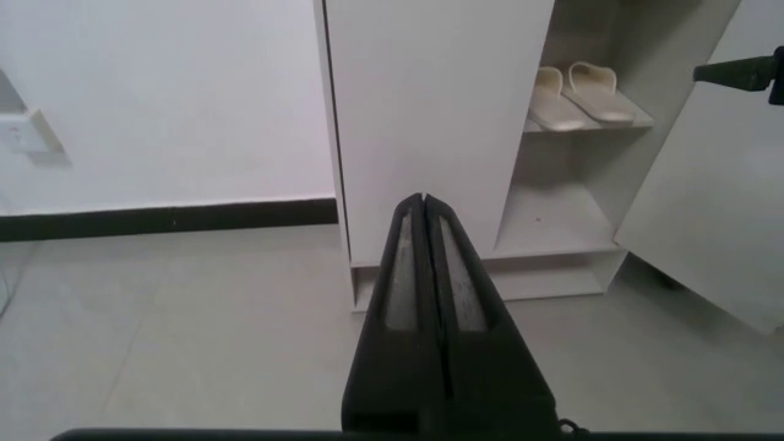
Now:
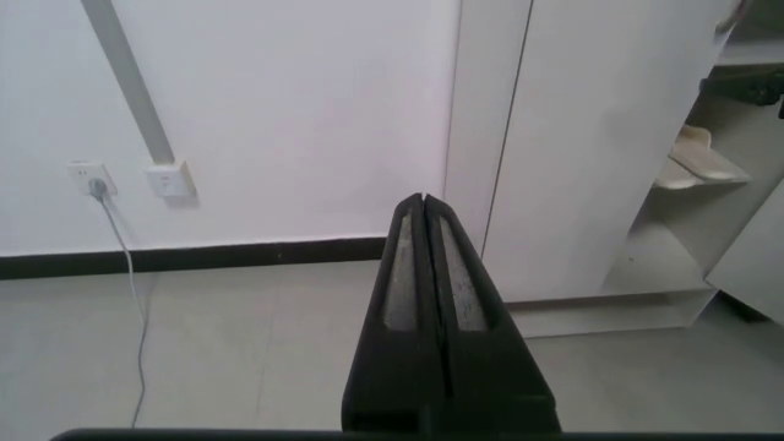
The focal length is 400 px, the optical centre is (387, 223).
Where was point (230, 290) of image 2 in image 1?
[113, 258]
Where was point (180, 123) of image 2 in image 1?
[23, 65]
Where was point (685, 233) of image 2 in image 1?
[600, 191]
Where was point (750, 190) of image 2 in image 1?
[654, 135]
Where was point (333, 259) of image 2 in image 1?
[229, 225]
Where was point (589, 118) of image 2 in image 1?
[420, 28]
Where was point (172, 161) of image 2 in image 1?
[22, 109]
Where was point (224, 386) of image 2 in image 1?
[83, 357]
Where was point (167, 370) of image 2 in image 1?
[23, 341]
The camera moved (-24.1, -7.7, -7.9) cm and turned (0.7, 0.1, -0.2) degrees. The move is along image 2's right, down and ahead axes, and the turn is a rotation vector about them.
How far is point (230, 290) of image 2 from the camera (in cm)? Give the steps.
Match in image 1: (113, 258)
Lens distortion: small
With the camera's turn undone = (113, 258) rotated by (-0.7, -0.1, 0.2) degrees = (112, 262)
Disparity in x = 112 - 230 = -118 px
Pixels from centre = 112 - 387 = -275 px
Depth = (focal length · move right - pixels from centre · move ahead) / disparity = (400 · (-24.1) - (-275) · (-7.9)) / (-118) = (-9640 - 2172.5) / (-118) = -11812.5 / (-118) = 100.1 cm
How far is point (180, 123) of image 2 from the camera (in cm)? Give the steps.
Match in image 1: (23, 65)
Lens distortion: small
With the camera's turn undone = (23, 65) rotated by (-0.7, -0.1, 0.2) degrees = (24, 69)
Disparity in x = 24 - 180 = -156 px
Pixels from centre = 24 - 387 = -363 px
Depth = (focal length · move right - pixels from centre · move ahead) / disparity = (400 · (-24.1) - (-363) · (-7.9)) / (-156) = (-9640 - 2867.7) / (-156) = -12507.7 / (-156) = 80.2 cm
